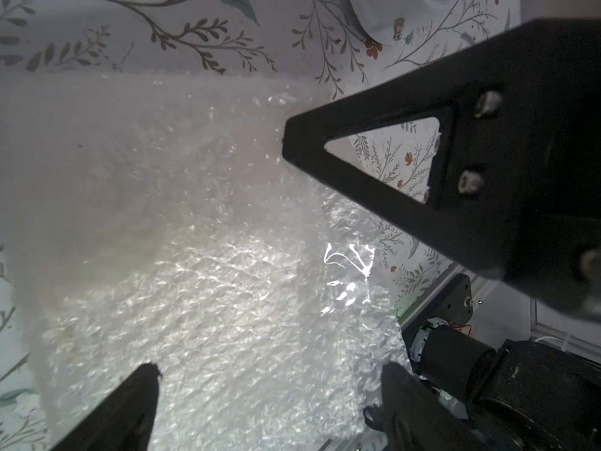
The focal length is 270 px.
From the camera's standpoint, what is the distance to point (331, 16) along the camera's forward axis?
199 millimetres

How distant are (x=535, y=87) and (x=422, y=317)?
304 millimetres

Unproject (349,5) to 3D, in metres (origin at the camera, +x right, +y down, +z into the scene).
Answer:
(0.036, -0.155, 0.208)

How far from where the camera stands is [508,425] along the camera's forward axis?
258 millimetres

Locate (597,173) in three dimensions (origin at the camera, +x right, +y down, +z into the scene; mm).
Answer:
(66, -11, 67)

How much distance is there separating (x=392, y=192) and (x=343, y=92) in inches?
6.12

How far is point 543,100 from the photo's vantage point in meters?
0.07

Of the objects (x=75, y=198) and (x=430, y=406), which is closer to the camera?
(x=430, y=406)

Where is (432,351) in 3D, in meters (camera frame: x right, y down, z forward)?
(0.145, 0.130, 0.316)

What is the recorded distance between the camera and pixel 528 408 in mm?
245

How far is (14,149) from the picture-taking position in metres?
0.12

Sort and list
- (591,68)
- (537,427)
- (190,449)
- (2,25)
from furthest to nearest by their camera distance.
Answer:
(537,427) → (190,449) → (2,25) → (591,68)

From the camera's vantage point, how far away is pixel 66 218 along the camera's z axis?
0.13m

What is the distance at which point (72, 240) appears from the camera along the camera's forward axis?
13.2 cm

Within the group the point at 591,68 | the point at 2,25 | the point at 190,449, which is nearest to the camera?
the point at 591,68

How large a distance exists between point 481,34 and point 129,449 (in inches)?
17.28

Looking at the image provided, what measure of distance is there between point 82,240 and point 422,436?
164 millimetres

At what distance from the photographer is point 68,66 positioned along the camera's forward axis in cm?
12.2

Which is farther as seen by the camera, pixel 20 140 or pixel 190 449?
pixel 190 449

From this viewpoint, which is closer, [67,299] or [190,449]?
[67,299]

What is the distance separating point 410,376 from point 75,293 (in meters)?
0.16

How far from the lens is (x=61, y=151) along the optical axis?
125mm

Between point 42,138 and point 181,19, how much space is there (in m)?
0.09
